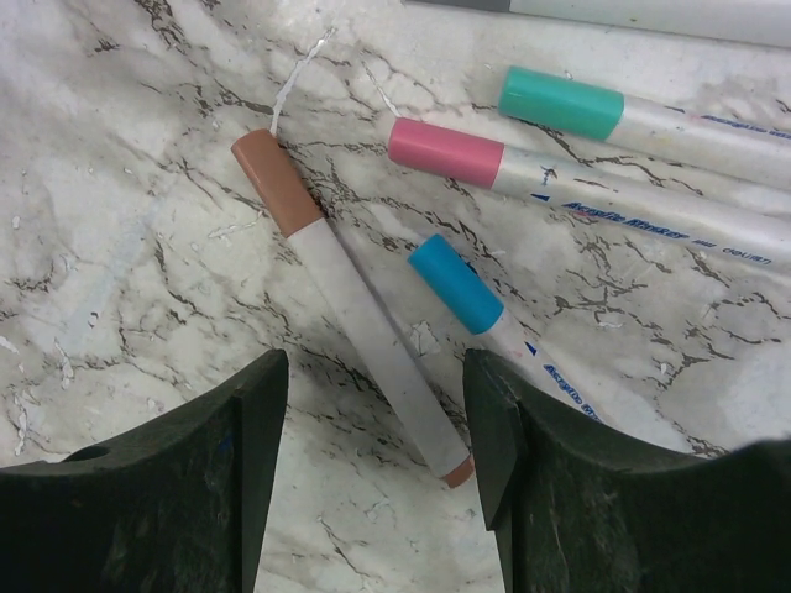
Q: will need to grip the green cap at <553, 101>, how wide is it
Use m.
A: Around 0.012 metres across.
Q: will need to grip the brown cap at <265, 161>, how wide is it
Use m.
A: Around 0.012 metres across.
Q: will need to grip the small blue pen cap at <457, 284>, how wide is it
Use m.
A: Around 0.012 metres across.
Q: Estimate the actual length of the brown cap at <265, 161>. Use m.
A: My estimate is 0.031 metres.
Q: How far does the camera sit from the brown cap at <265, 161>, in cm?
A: About 13.8 centimetres.
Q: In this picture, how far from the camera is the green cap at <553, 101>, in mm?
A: About 124 millimetres from the camera.
